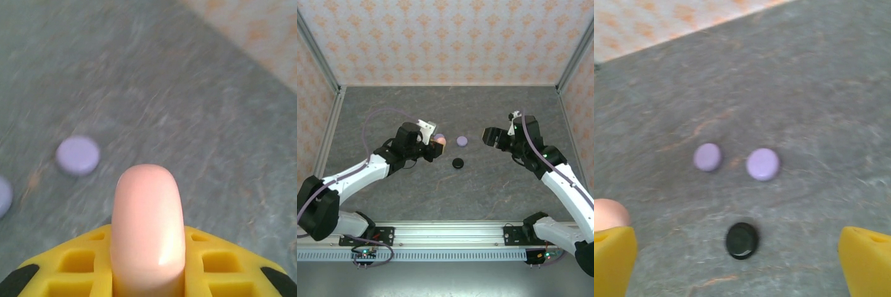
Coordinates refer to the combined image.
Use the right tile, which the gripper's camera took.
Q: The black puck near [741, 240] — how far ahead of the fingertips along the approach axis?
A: About 7 in.
